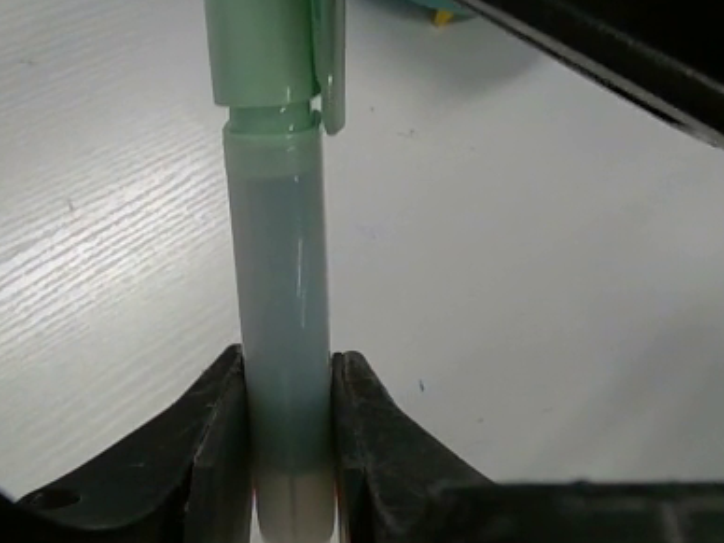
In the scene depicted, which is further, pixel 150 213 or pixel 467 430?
pixel 467 430

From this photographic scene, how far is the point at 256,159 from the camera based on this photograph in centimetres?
10.3

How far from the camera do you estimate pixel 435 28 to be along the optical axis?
391 millimetres

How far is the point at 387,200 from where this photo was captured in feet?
1.13

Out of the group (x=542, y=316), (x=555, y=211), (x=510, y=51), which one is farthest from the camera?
(x=510, y=51)

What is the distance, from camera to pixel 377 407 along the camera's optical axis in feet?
0.35

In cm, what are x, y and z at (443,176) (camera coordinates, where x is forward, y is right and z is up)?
(36.1, 3.9, 4.6)

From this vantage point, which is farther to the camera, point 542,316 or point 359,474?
point 542,316

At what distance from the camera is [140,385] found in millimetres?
274

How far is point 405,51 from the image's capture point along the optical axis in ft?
1.24

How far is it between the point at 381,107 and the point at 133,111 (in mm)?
119

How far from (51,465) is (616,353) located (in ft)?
0.86

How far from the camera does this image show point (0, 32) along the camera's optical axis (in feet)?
0.98

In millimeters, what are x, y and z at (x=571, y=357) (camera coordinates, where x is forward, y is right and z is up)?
(354, 100, -41)

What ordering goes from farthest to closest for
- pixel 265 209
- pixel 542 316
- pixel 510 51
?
pixel 510 51 → pixel 542 316 → pixel 265 209

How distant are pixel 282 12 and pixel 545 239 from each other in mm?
294

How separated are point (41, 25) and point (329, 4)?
257 millimetres

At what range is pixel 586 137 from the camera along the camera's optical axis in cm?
40.7

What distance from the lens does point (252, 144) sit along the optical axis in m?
0.10

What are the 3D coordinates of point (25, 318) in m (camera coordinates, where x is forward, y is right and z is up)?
(0.266, -0.126, -0.017)

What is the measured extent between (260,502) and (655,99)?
6.9 centimetres

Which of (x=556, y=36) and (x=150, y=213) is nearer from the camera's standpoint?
(x=556, y=36)

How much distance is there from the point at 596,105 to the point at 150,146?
251 millimetres
